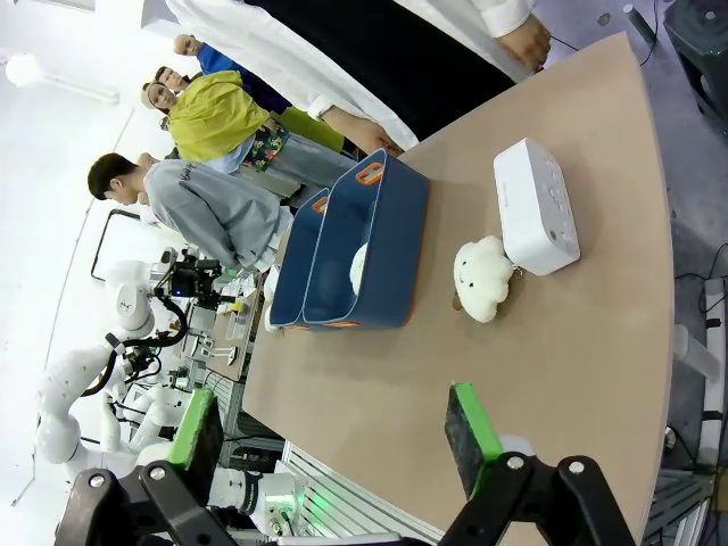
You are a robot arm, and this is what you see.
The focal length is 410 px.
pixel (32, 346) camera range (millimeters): 3646
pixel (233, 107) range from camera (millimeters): 2027
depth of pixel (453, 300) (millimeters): 526
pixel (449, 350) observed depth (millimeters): 510
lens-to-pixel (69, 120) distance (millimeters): 4245
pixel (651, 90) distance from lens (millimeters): 1141
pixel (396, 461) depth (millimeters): 530
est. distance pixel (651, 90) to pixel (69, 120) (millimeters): 6085
